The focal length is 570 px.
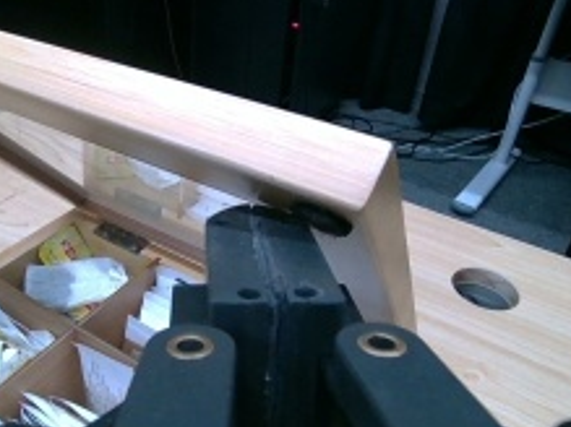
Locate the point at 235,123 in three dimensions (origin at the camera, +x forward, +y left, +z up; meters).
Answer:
(0.094, 0.008, 0.015)

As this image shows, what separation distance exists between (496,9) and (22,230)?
212.4 centimetres

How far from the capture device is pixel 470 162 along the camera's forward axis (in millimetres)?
2162

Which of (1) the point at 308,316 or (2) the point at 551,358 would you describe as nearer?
(1) the point at 308,316

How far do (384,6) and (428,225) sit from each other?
6.356 ft

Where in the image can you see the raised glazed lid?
[48,68]

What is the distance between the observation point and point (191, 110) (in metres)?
0.095

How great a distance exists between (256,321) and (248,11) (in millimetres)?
1714

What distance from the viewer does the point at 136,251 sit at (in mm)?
338

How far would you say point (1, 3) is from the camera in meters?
1.031

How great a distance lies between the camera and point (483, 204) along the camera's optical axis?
6.223ft

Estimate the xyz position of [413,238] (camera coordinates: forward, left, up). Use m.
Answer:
(0.516, -0.109, -0.022)

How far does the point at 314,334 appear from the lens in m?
0.080

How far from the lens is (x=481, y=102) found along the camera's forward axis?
2.406 m

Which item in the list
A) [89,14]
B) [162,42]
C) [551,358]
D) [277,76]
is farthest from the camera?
[277,76]

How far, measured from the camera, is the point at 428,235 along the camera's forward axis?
0.522 meters

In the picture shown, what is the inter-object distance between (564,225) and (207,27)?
1.242 m

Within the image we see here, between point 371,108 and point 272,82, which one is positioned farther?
point 371,108
